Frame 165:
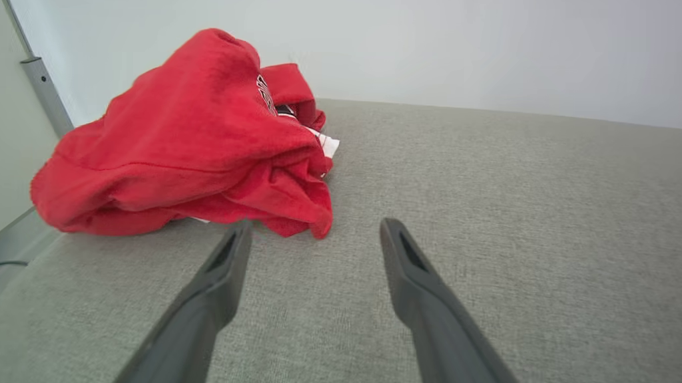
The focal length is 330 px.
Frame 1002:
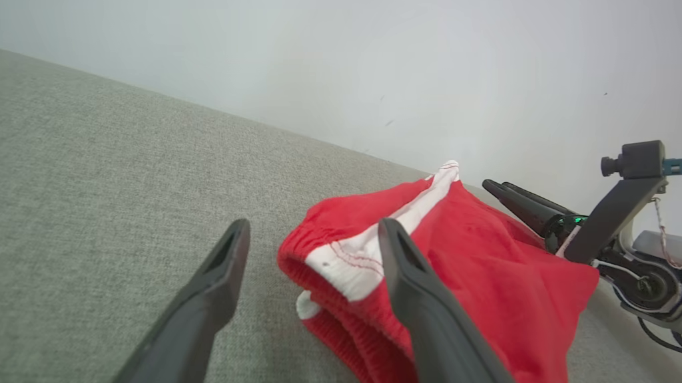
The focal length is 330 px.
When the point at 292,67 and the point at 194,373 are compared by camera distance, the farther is the point at 292,67.
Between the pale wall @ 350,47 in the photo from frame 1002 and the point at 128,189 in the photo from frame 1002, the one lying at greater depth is the pale wall @ 350,47 in the photo from frame 1002.
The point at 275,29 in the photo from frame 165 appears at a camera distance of 60.7 cm.
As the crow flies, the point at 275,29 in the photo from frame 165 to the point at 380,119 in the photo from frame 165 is 35.5 cm.
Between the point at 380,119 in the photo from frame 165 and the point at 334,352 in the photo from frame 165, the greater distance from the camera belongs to the point at 380,119 in the photo from frame 165.
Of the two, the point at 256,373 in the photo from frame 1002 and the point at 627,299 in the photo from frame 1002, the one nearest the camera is the point at 256,373 in the photo from frame 1002.
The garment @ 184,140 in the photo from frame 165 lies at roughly 16.8 cm from the camera.
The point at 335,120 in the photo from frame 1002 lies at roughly 50.6 cm from the camera.
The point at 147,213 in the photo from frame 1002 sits 14.3 cm from the camera.
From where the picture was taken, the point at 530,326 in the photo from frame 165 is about 17.4 cm away.
